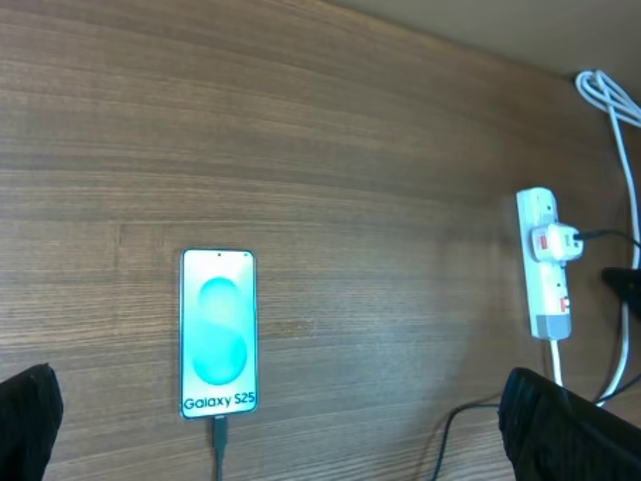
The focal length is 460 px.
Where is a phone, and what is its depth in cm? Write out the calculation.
Pixel: (219, 328)
Edge pixels: (216, 250), (220, 414)
Size in pixels = √((220 − 216)² + (414 − 250)²) = 164 px
True size ≈ 14.4 cm
Depth = focal length × true size / size in pixels = 460 × 14.4 / 164 = 40.4 cm
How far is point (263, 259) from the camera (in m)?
0.446
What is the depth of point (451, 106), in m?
0.610
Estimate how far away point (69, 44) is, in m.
0.397
